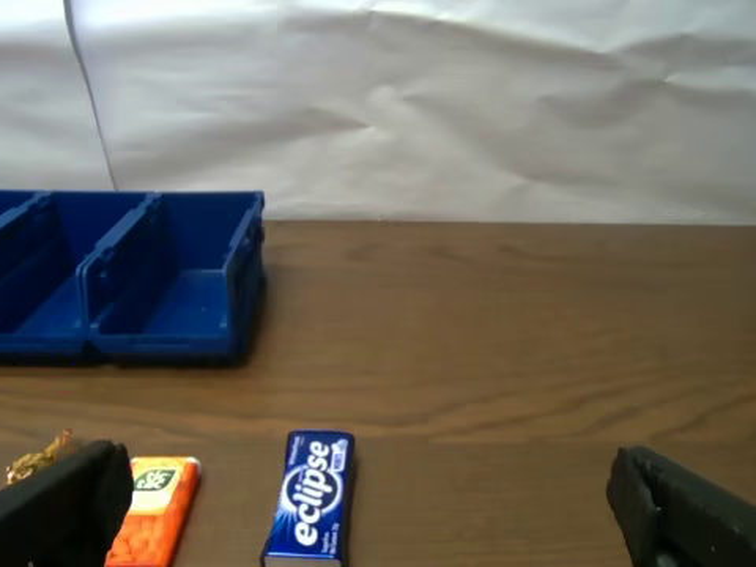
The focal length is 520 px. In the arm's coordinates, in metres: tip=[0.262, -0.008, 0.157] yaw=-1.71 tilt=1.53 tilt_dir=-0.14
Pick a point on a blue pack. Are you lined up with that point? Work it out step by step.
Blue pack: pixel (309, 529)
Going straight down, the gripper lands: below the picture
Error right in the picture ≈ -0.030 m
Error up in the picture ≈ 0.079 m
Picture right, in the arm's axes = (cos(yaw), sin(yaw)) = (cos(-1.71), sin(-1.71)) = (-0.139, -0.990)
Picture up, in the arm's axes = (-sin(yaw), cos(yaw)) = (0.990, -0.139)
Move = error right × picture right + error up × picture up = -0.030 × (-0.139, -0.990) + 0.079 × (0.990, -0.139) = (0.082, 0.019) m
New position = tip + move = (0.262, -0.008) + (0.082, 0.019) = (0.344, 0.011) m
Distance to move = √(0.082² + 0.019²) = 0.084 m
Lined up (within 0.02 m)? 0.084 ≥ 0.02, so no
